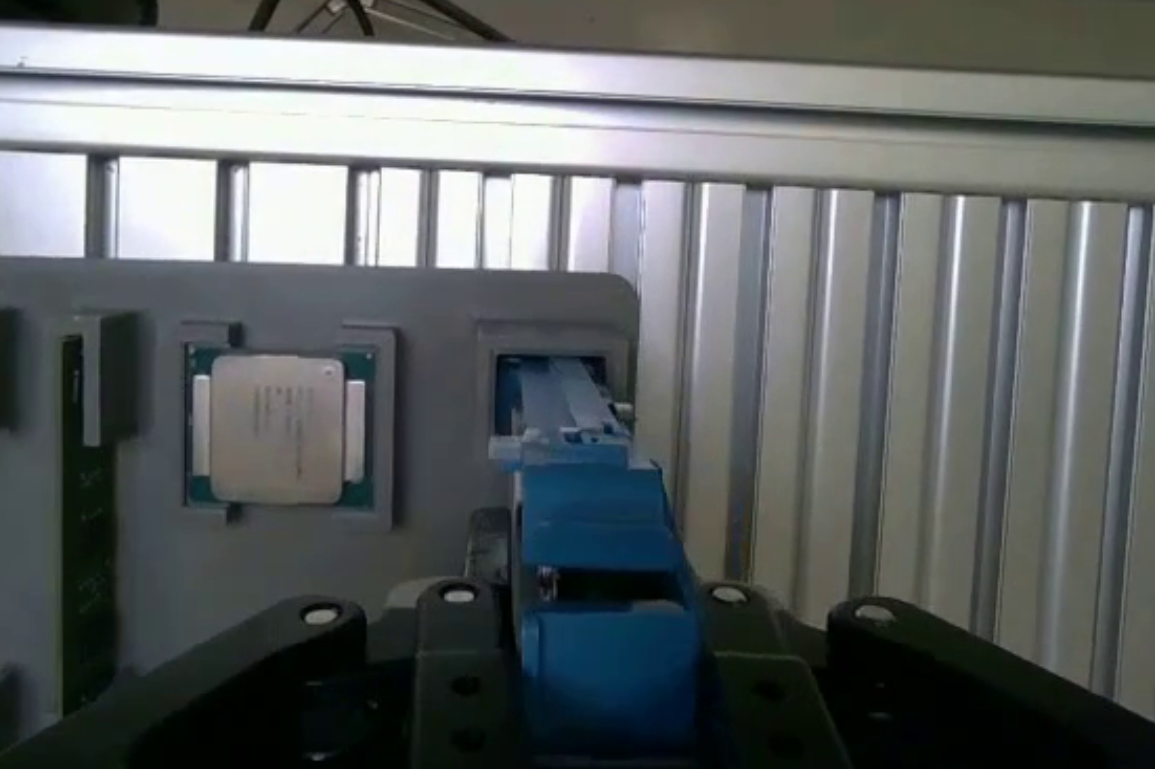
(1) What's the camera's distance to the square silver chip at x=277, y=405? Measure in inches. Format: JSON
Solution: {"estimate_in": 9}
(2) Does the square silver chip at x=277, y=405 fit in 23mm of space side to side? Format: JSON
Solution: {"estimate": false}
